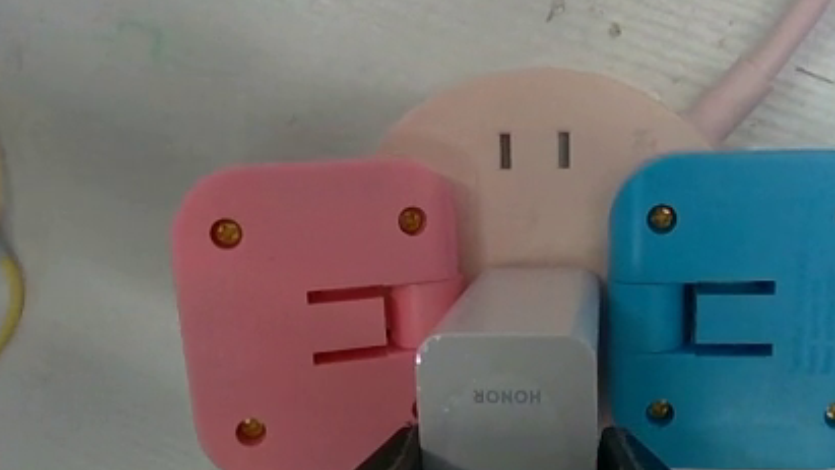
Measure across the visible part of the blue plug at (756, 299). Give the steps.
Actual size: about 6.3 cm
Edges: (756, 151), (756, 468)
Apparent size = 468 - 151 = 317 px
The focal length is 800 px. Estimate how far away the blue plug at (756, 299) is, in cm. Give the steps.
Distance = focal length * actual size / apparent size = 800 * 6.3 / 317 = 15.9 cm
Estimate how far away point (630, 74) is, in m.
0.191
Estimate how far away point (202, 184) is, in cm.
14.8
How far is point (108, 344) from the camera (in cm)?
22.7
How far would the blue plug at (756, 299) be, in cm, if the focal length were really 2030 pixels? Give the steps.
Distance = focal length * actual size / apparent size = 2030 * 6.3 / 317 = 40.3 cm
